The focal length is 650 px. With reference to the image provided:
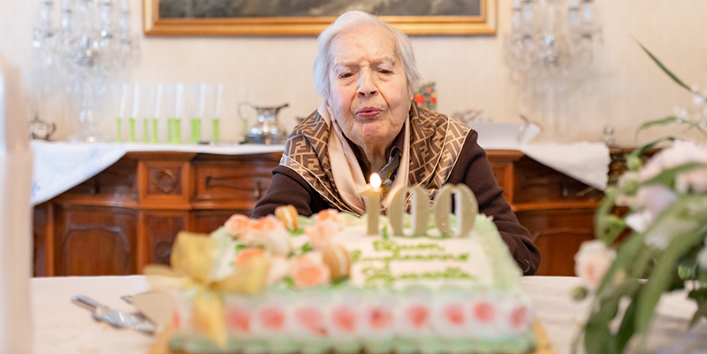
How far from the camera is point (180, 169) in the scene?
296 cm

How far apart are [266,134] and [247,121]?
448 millimetres

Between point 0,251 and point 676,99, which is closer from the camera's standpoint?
point 0,251

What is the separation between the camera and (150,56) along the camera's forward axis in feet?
12.0

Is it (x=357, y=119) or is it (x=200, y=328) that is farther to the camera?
(x=357, y=119)

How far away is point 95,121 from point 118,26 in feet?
1.82

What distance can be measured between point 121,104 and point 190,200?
95 cm

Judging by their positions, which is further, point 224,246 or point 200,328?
point 224,246

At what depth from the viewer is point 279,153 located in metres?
2.94

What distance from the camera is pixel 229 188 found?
3.01 meters

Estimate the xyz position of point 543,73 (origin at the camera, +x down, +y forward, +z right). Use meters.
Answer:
(-0.57, 3.56, 1.05)

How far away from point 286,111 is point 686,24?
2.29m

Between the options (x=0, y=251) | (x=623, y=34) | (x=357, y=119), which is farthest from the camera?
(x=623, y=34)

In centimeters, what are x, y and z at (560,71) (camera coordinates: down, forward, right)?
(-59, 359, 115)

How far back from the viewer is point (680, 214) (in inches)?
25.3

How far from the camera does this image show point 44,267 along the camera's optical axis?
3.11 metres

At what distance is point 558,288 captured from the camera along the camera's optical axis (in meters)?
1.14

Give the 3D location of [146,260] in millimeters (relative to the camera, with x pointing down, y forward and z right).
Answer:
(386, 2990, -959)

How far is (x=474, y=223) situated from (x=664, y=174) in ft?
1.20

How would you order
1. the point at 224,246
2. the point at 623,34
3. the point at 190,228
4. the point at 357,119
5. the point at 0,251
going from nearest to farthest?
1. the point at 0,251
2. the point at 224,246
3. the point at 357,119
4. the point at 190,228
5. the point at 623,34

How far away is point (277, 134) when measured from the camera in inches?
127

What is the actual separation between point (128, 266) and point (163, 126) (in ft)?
3.07

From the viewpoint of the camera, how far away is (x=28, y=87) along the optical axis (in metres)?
3.70
